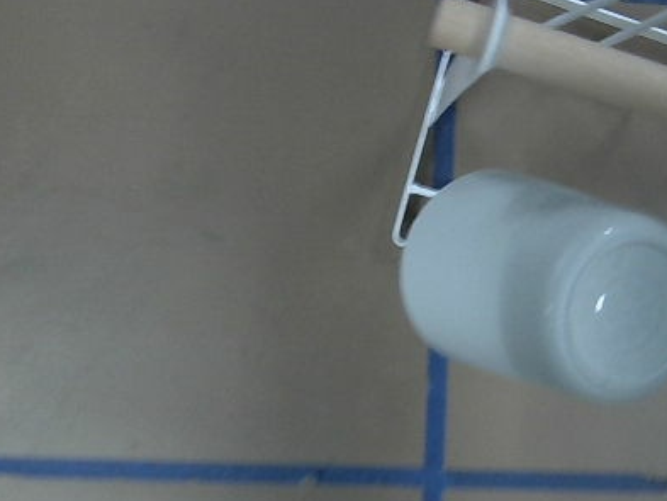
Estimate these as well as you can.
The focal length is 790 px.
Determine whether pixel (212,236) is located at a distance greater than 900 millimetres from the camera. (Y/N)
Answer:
N
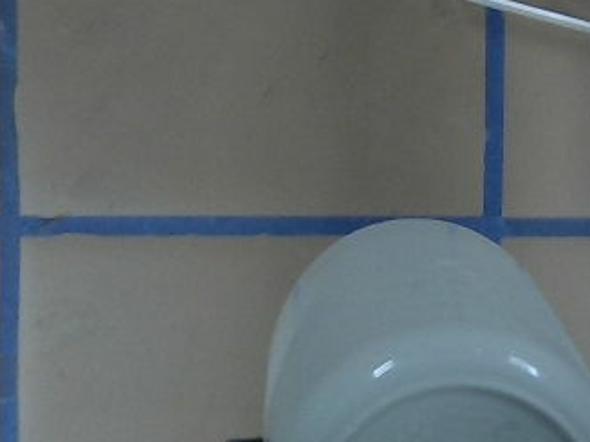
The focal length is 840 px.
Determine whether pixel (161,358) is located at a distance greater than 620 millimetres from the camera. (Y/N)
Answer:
N
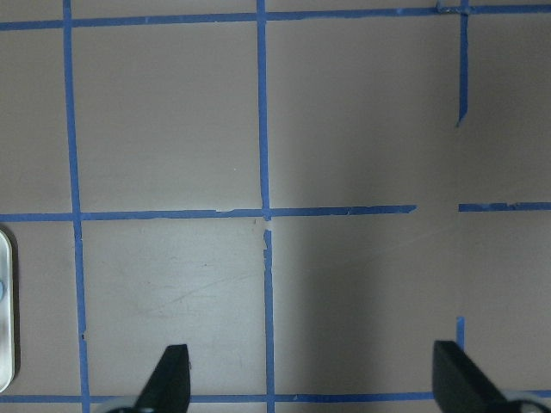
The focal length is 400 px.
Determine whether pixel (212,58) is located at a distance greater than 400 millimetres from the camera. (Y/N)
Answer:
Y
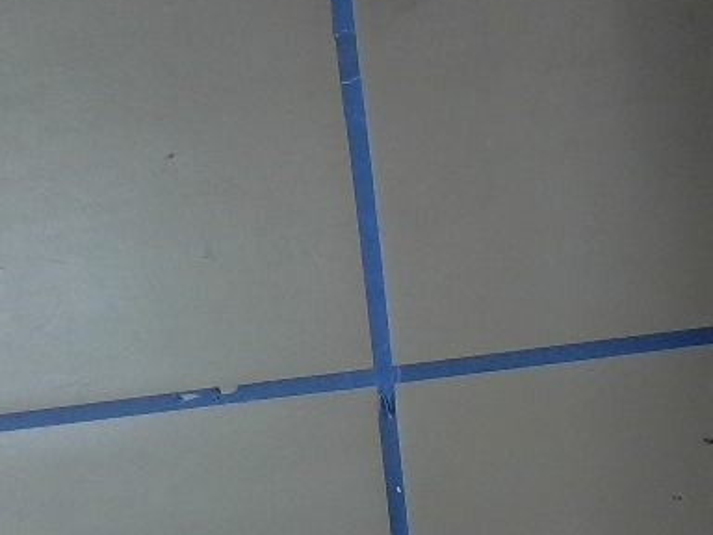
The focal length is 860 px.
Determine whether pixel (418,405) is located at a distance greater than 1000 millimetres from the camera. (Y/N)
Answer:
N
